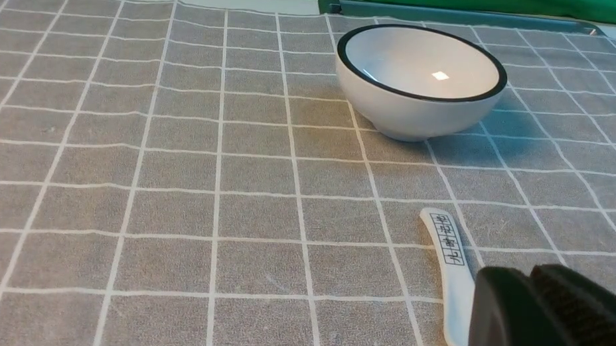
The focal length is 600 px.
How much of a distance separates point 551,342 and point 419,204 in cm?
27.9

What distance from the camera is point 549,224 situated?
0.369 metres

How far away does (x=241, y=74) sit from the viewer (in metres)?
0.473

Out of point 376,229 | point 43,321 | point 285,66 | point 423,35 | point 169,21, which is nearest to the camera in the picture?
point 43,321

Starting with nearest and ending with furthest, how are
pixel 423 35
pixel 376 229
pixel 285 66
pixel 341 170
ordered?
pixel 376 229 → pixel 341 170 → pixel 423 35 → pixel 285 66

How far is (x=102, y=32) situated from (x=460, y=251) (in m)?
0.349

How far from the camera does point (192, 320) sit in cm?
27.8

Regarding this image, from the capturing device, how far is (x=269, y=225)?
337 millimetres

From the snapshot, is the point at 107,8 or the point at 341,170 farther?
the point at 107,8

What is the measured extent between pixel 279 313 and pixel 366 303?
0.044m

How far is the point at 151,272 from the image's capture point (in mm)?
298

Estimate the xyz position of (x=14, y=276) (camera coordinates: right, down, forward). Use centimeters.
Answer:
(-14.0, 5.0, 28.5)

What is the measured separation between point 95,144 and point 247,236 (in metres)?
0.125

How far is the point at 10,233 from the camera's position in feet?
1.009

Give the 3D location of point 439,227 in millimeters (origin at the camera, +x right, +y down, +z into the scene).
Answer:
(73, 31, 339)

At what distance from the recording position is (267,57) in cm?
50.4

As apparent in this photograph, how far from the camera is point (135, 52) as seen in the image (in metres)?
0.483

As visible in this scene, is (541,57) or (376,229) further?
(541,57)

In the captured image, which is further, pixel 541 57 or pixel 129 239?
pixel 541 57

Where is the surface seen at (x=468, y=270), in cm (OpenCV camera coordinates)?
(8.4, 5.1, 31.8)

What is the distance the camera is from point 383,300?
0.303 m

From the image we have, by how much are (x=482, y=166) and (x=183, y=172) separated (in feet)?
0.655

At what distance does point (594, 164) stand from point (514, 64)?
0.498 feet
